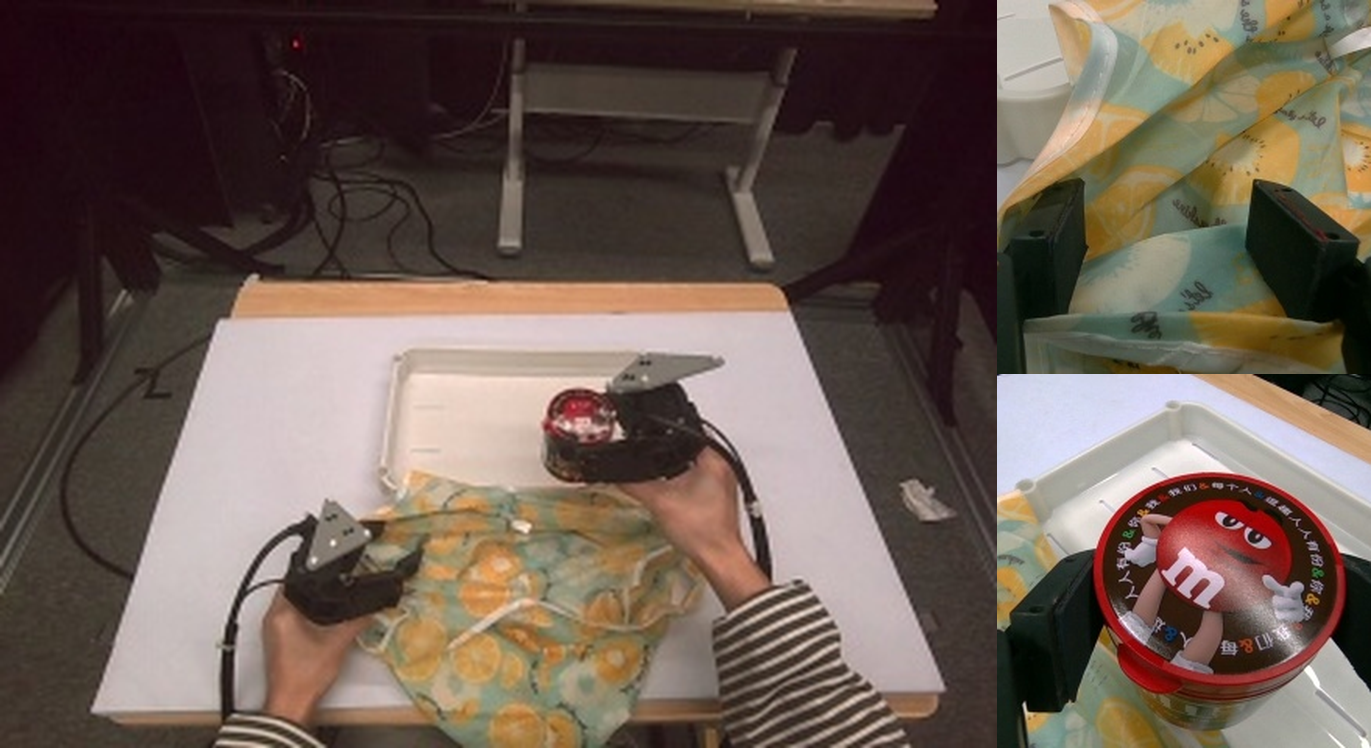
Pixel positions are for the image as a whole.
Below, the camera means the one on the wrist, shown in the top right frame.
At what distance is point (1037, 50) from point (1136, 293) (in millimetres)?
164

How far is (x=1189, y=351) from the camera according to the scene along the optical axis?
0.212ft

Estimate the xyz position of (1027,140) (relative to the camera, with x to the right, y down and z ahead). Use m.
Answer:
(-0.062, -0.018, 0.126)

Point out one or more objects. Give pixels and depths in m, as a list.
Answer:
- fruit-print cloth [1239, 140]: 0.127 m

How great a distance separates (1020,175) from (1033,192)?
0.075 metres

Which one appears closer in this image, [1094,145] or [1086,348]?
[1086,348]

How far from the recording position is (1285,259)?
0.273 feet

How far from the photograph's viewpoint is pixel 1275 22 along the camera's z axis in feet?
0.375

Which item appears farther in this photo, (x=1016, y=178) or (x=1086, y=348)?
(x=1016, y=178)

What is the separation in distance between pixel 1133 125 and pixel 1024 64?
0.127 meters

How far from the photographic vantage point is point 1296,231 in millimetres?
78

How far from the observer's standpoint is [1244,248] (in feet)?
0.323

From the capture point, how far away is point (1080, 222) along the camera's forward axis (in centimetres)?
8.1

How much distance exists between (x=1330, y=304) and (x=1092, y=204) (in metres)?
0.064

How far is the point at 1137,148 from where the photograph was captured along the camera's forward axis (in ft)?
0.350

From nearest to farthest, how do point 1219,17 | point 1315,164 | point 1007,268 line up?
point 1007,268 < point 1219,17 < point 1315,164

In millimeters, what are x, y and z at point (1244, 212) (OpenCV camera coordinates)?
(17, 8, 104)

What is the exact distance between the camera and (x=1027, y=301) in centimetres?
6.3
